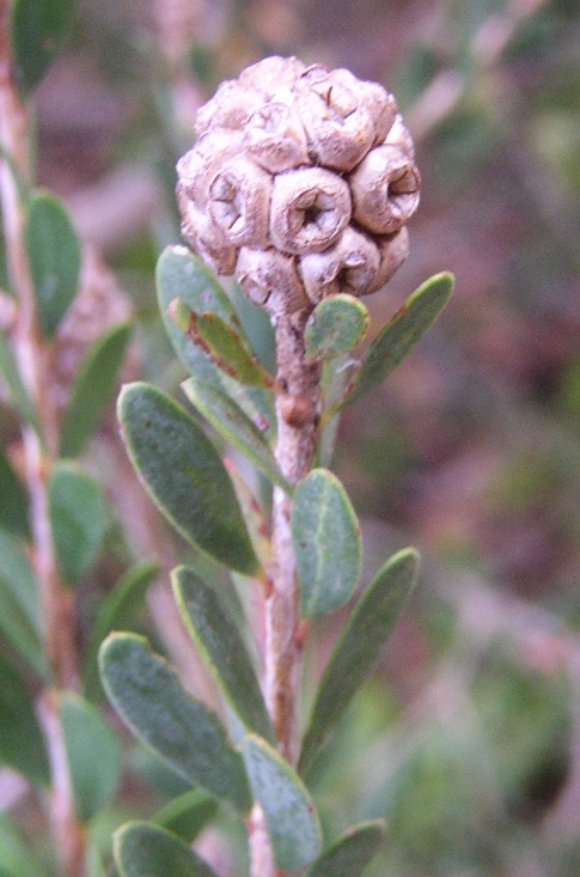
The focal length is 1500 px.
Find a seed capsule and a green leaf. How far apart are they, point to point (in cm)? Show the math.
Seed capsule: pixel (301, 183), depth ≈ 8.6 cm
Green leaf: pixel (359, 647), depth ≈ 9.6 cm
Difference across the image ≈ 2.8 cm
Depth difference = 9.6 - 8.6 = 1.0 cm
Total distance = √(difference across the image² + depth difference²) = √(2.8² + 1.0²) = 3.0 cm
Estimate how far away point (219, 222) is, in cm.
8.8
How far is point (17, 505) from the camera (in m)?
0.115
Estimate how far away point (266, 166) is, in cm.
8.7
